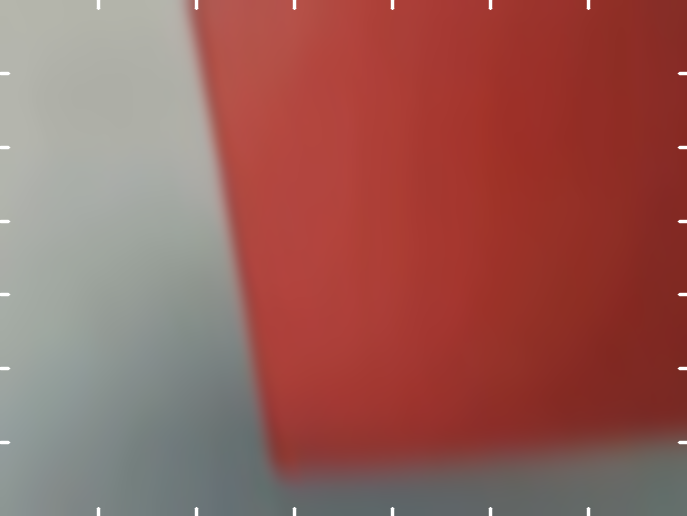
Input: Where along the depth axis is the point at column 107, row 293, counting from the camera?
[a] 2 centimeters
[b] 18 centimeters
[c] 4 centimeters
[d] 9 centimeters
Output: b
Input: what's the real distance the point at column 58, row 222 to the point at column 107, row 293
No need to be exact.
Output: 1 centimeter
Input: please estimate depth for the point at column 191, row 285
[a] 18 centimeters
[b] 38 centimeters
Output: a
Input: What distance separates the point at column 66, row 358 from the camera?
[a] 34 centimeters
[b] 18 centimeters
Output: b
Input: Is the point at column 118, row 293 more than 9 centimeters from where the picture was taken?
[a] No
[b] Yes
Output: b
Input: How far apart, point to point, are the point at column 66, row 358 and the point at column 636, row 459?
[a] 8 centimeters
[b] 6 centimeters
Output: a
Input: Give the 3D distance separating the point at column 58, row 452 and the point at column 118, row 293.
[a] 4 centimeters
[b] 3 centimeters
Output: b
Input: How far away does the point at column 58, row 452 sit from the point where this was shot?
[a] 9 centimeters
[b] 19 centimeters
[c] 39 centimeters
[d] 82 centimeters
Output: b
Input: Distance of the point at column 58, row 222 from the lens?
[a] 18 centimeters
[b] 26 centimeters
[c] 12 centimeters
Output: a
